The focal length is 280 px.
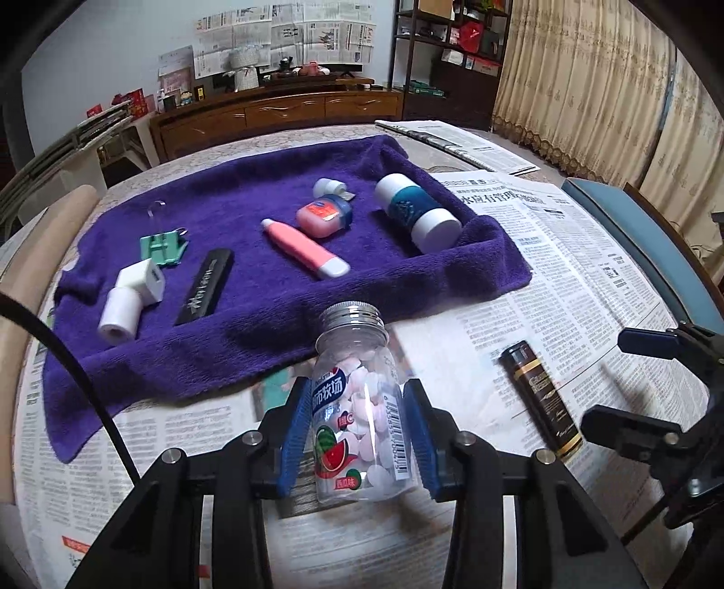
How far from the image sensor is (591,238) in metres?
0.266

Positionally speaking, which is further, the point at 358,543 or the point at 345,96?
the point at 345,96

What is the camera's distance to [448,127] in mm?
485

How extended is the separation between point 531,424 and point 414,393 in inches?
3.50

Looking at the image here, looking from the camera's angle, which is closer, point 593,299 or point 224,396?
point 224,396

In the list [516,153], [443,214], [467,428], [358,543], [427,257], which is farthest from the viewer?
[516,153]

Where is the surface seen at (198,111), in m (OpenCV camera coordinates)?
(-1.073, -1.370, 1.265)

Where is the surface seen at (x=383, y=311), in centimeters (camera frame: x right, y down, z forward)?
(1.4, -0.2, 15.6)

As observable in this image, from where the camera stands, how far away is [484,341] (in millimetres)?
163

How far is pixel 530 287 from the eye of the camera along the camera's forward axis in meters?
0.196

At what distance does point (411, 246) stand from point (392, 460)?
162 mm

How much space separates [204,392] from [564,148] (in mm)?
2671

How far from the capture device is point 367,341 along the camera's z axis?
11.3 centimetres

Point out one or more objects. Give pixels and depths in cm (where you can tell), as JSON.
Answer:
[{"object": "pink jar", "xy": [324, 218], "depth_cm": 19.6}, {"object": "small white cap", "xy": [328, 186], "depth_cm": 22.1}, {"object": "clear candy bottle", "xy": [358, 408]}, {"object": "black bar", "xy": [206, 288], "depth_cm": 16.2}, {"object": "purple towel", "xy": [254, 308], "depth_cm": 12.5}, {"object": "pink tube", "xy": [306, 249], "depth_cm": 18.2}]

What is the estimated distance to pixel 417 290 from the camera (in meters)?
0.155

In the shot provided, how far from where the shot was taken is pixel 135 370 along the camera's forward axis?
4.21 inches

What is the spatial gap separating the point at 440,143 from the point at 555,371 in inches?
15.21

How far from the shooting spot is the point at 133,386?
0.115 m
